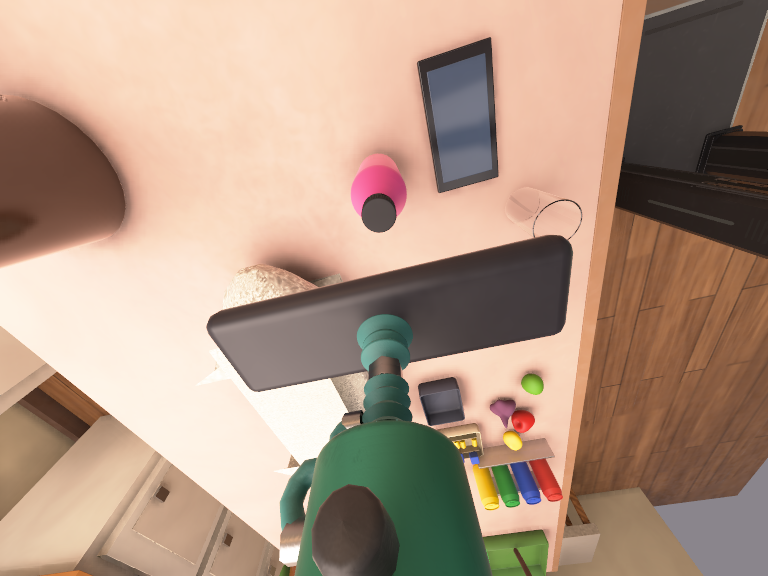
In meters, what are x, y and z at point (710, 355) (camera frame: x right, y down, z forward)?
(2.071, 0.428, 1.741)

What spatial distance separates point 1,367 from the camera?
3.381 feet

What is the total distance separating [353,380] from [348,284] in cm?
46.5

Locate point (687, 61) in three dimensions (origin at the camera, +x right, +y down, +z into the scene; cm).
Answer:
(87.4, -65.2, 79.0)

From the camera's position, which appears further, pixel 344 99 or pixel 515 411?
pixel 515 411

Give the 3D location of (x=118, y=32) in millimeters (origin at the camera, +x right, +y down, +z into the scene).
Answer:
(-347, -334, 359)

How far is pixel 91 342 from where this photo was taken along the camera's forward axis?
0.620 m

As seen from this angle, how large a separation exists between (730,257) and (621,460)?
1921 mm

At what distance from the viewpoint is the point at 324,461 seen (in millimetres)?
65

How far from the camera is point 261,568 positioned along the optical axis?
2.037 meters

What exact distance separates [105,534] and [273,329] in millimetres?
1991

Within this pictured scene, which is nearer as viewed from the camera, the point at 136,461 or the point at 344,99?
the point at 344,99

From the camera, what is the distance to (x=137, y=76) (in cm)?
38.3

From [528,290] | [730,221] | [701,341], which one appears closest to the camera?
[528,290]

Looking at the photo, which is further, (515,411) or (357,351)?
(515,411)

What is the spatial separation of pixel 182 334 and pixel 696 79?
1.565 metres

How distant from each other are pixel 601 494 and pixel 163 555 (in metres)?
3.491

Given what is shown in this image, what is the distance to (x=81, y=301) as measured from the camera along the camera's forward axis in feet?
1.855

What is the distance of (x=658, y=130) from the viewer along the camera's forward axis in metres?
0.878

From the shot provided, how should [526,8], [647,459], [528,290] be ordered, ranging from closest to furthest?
[528,290] → [526,8] → [647,459]

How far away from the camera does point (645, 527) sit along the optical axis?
237.4cm

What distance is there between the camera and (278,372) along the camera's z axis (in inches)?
5.20

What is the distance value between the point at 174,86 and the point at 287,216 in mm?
225
